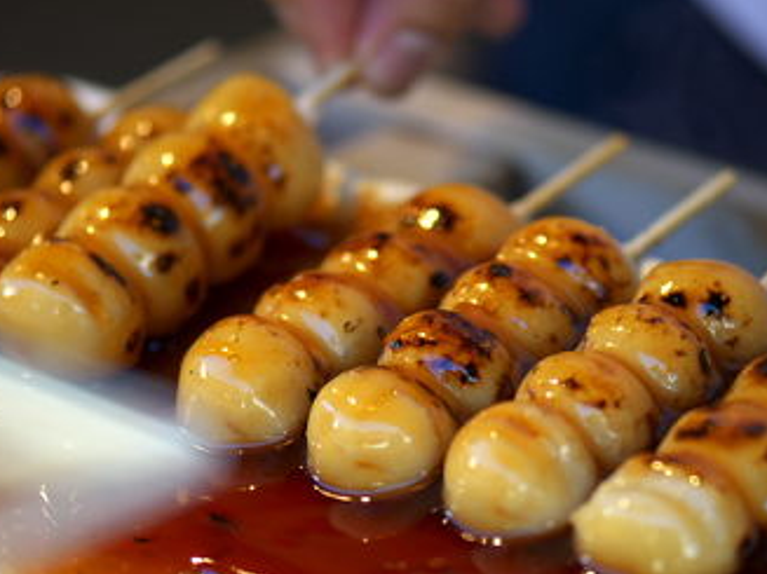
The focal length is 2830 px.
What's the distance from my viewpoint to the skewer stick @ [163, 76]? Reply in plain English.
The skewer stick @ [163, 76] sits about 843 mm away.

